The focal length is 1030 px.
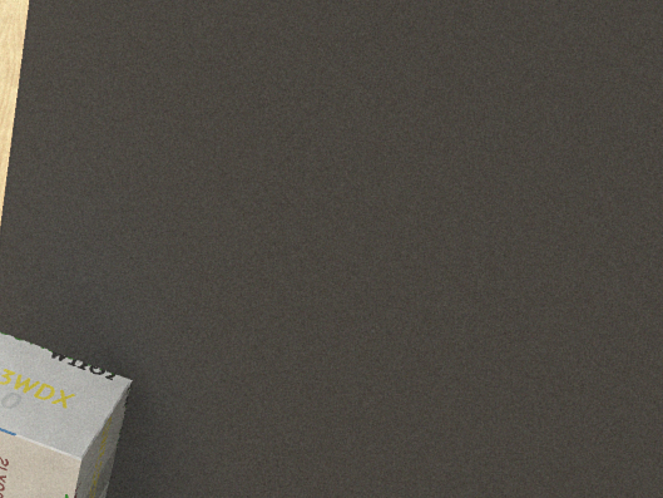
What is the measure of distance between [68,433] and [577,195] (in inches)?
10.80

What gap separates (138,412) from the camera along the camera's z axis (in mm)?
522

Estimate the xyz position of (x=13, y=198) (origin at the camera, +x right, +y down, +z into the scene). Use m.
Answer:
(-0.188, -0.030, 0.604)

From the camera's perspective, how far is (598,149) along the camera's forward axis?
289mm

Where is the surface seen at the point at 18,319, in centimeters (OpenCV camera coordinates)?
(-19.1, 4.3, 62.5)

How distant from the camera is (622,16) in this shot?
0.277 metres

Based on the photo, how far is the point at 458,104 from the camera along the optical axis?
1.071 ft

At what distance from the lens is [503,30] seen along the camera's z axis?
30.8 cm

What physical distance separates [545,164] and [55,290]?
1.160 ft

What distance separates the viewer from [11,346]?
1.653 ft

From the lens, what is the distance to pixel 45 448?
45.7 centimetres

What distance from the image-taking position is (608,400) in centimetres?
29.8

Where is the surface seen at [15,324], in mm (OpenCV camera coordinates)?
(-194, 46, 629)

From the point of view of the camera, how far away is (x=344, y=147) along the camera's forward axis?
37.1cm
